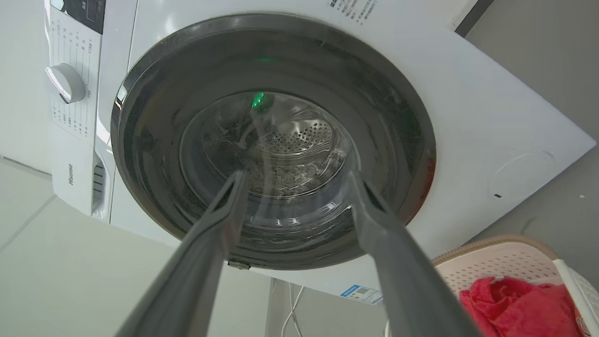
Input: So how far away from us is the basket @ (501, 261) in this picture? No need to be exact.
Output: 42 cm
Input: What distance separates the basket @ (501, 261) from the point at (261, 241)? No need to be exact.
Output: 43 cm
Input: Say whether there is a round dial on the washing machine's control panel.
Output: Yes, there is a round dial on the control panel.
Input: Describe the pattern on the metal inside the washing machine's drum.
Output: Rows of small round holes.
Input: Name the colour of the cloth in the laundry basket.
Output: The cloth is red.
